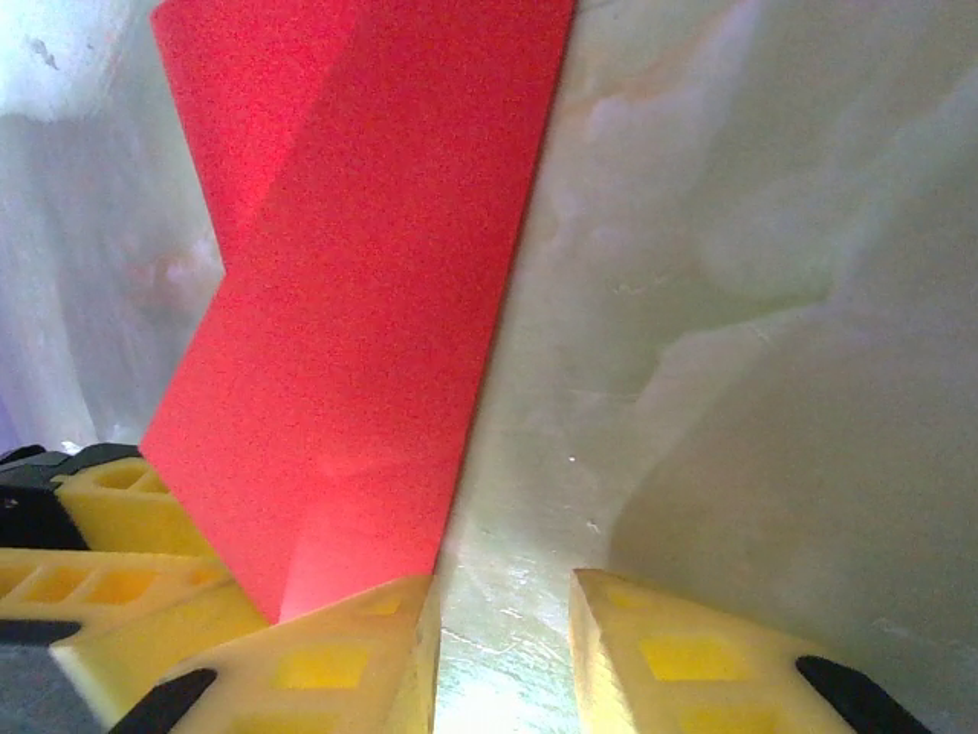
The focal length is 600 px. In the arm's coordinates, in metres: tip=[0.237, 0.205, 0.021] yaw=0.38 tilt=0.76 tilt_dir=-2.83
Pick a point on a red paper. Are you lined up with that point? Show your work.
Red paper: at (364, 133)
Going straight down, the gripper lands at: (545, 567)
Offset right in the image ≈ -0.028 m
Offset up in the image ≈ 0.068 m
Image right, in the arm's axes = (cos(yaw), sin(yaw)) = (cos(0.38), sin(0.38)) = (0.929, 0.371)
Image up, in the arm's axes = (-sin(yaw), cos(yaw)) = (-0.371, 0.929)
Move = offset right × image right + offset up × image up = -0.028 × (0.929, 0.371) + 0.068 × (-0.371, 0.929) = (-0.051, 0.053) m
New position = tip + move = (0.237, 0.205) + (-0.051, 0.053) = (0.186, 0.258) m
Distance to move = √((-0.051)² + 0.053²) = 0.074 m
Lined up (within 0.02 m)? 0.074 ≥ 0.02, so no
